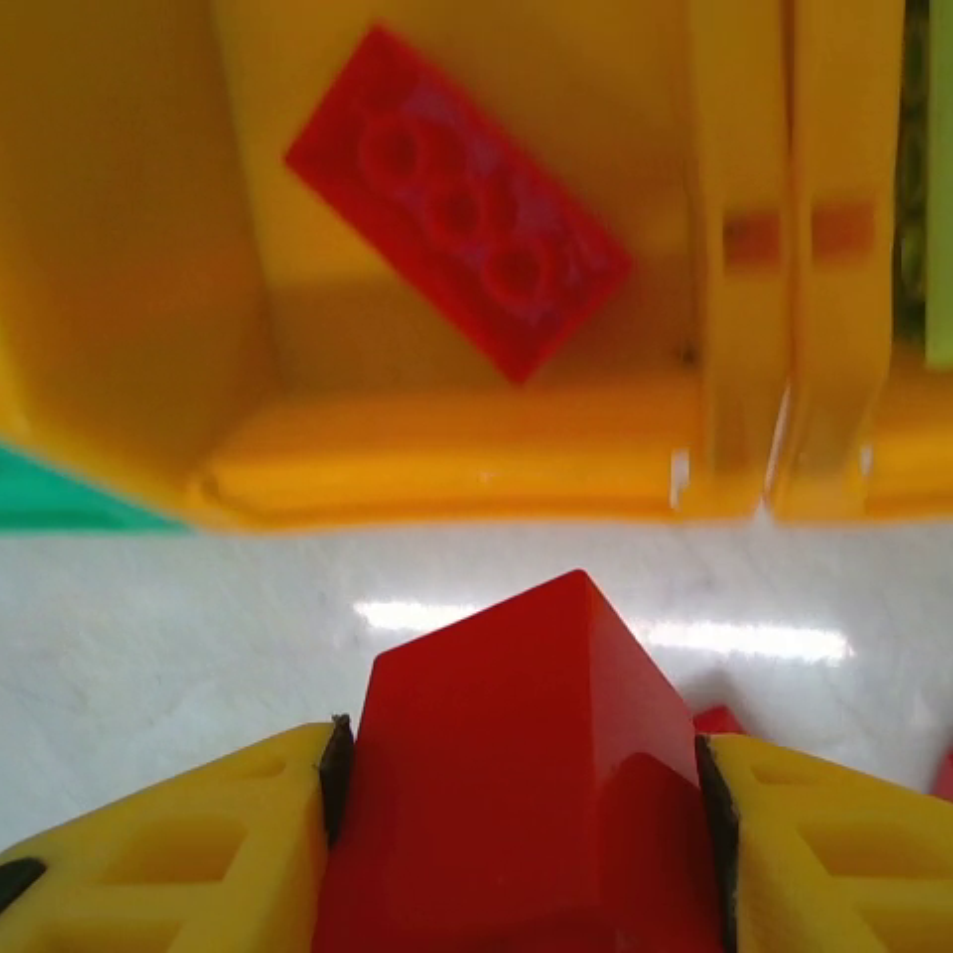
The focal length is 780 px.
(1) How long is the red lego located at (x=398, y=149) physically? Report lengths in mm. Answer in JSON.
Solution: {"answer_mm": 65}
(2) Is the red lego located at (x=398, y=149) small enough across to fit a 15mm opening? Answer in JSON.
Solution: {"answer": false}
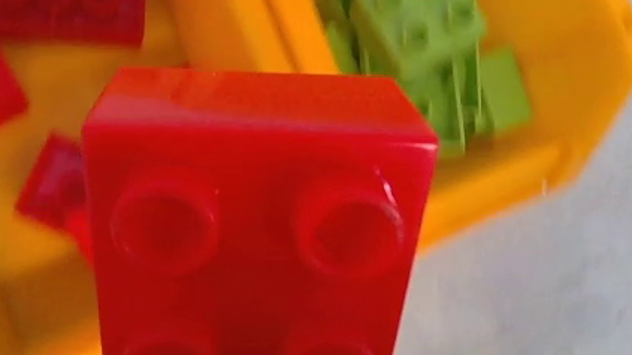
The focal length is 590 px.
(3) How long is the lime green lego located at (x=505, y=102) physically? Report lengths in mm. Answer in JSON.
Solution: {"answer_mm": 32}
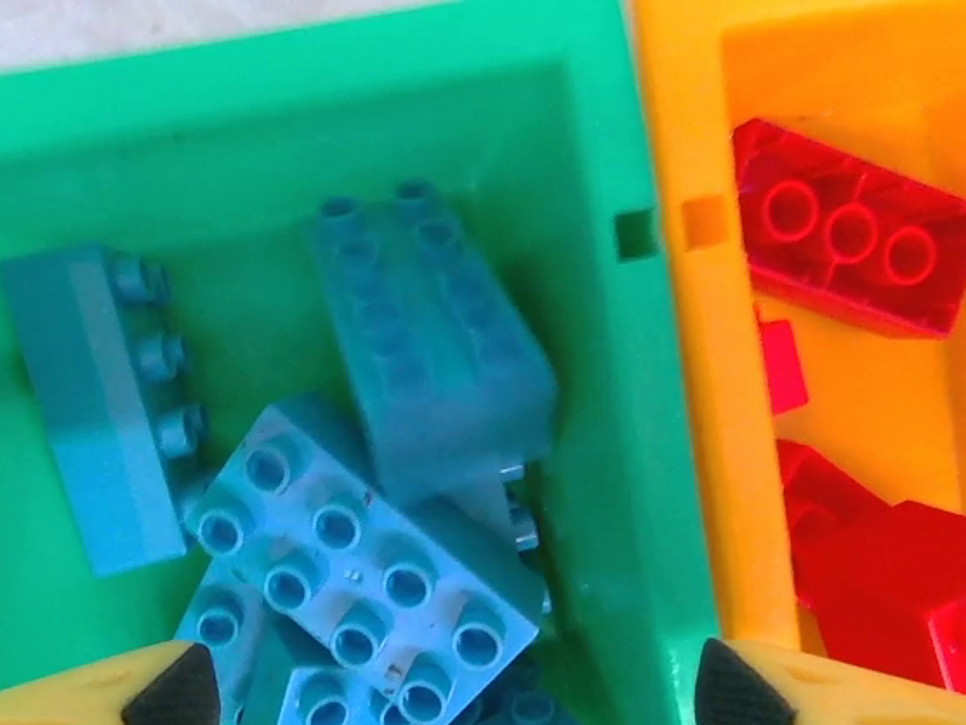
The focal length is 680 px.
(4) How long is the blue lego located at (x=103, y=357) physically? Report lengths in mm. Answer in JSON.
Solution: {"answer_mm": 63}
